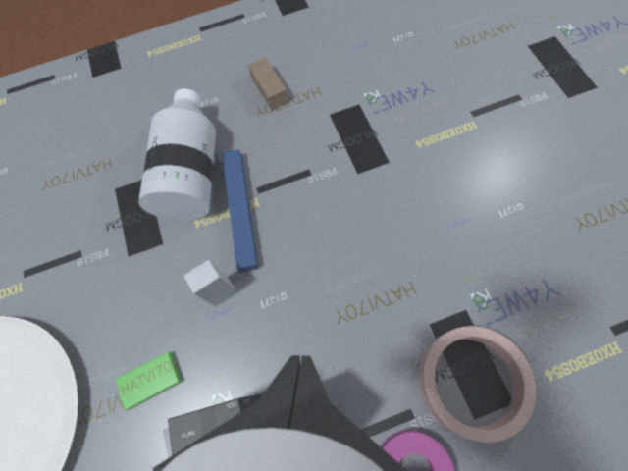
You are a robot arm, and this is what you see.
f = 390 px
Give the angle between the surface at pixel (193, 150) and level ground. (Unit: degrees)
45 deg
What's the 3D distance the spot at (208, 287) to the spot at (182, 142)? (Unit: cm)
15.4 cm
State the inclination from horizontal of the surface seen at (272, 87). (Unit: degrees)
0 deg
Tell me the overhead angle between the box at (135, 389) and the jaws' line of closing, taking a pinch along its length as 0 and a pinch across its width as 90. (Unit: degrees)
28 deg
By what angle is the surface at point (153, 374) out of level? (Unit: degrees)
0 deg
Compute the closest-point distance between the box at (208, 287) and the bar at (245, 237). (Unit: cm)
1.3 cm
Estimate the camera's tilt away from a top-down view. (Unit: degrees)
21 deg
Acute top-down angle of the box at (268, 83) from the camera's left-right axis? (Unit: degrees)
62 deg
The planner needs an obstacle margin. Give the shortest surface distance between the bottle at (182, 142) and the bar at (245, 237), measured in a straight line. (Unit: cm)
0.9 cm
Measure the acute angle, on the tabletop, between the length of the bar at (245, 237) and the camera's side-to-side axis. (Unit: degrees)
79 deg
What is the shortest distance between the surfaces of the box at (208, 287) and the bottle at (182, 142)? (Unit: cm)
6.9 cm
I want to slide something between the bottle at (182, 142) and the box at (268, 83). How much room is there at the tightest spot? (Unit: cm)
7.1 cm
